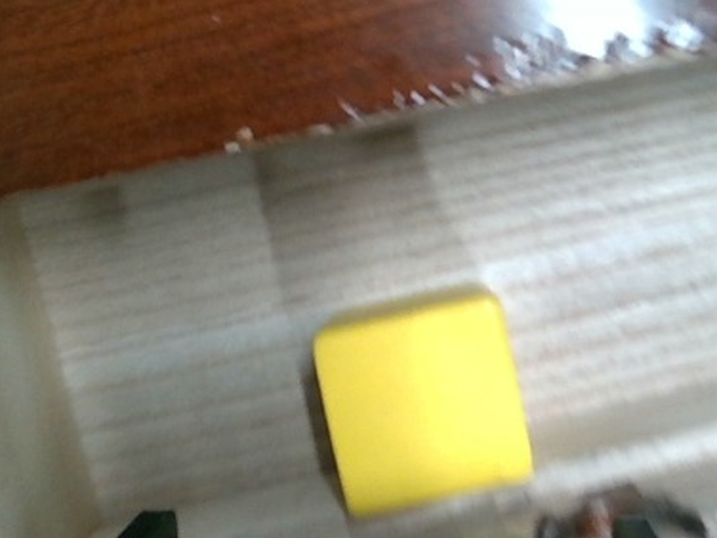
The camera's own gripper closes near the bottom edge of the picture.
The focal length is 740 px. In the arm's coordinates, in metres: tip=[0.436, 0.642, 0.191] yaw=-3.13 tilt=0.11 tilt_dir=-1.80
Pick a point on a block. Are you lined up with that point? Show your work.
Block: at (418, 403)
Spot straight below the gripper: (405, 497)
Offset right in the image ≈ 0.003 m
Offset up in the image ≈ 0.025 m
Image right, in the arm's axes = (cos(yaw), sin(yaw)) = (cos(-3.13), sin(-3.13)) = (-1.000, -0.012)
Image up, in the arm's axes = (-sin(yaw), cos(yaw)) = (0.012, -1.000)
Move = offset right · image right + offset up · image up = 0.003 · (-1.000, -0.012) + 0.025 · (0.012, -1.000) = (-0.003, -0.025) m
Goal = tip + move = (0.436, 0.642) + (-0.003, -0.025) = (0.433, 0.617) m
Distance to move = √((-0.003)² + (-0.025)²) = 0.025 m
Lined up (within 0.02 m)? 0.025 ≥ 0.02, so no
